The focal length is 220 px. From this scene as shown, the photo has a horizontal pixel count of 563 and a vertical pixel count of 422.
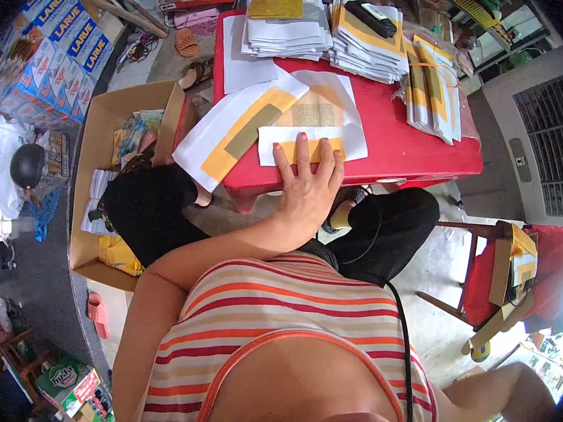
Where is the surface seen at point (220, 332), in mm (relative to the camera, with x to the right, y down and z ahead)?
(-49, 98, 151)

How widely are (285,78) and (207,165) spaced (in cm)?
19.7

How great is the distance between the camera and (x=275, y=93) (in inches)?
12.52

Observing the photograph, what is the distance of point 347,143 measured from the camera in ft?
1.098

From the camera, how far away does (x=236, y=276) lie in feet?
0.632

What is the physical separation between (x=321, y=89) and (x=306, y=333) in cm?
36.0

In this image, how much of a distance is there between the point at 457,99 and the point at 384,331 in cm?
54.9

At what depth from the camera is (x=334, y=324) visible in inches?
6.82

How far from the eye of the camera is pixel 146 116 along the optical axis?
0.744 meters

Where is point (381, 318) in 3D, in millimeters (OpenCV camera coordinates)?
(101, 109, 184)

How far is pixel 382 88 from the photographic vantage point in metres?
0.343

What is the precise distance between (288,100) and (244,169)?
0.440 feet

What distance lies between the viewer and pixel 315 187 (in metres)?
0.301

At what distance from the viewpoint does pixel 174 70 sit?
78.2 centimetres

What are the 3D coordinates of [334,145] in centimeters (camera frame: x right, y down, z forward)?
(8.6, -10.8, 33.5)

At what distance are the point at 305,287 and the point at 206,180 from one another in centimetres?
21.2

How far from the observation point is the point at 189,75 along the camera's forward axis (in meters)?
0.757
